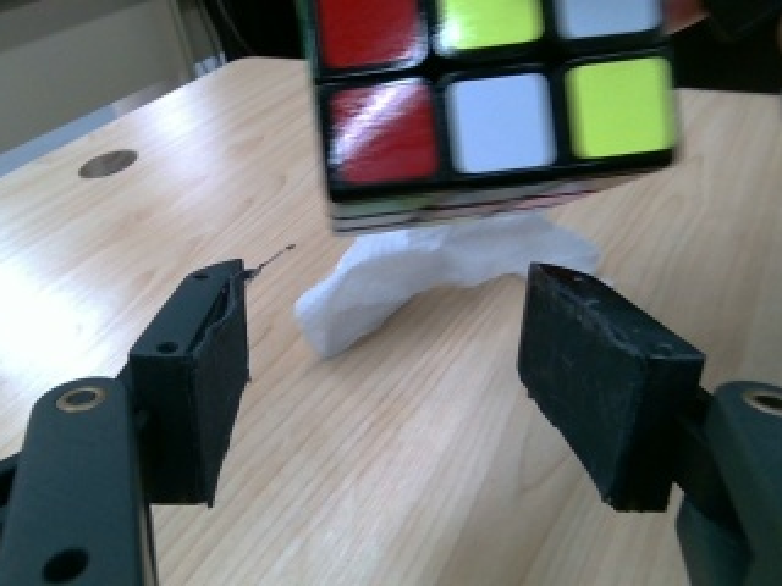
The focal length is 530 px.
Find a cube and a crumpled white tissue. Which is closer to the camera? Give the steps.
Cube: at (492, 103), depth: about 8.1 cm
Crumpled white tissue: at (426, 272), depth: about 24.8 cm
Compare the depths: 8.1 < 24.8
Closer to the camera: cube
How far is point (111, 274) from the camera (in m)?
0.307
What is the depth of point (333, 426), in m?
0.203
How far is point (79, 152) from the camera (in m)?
0.464
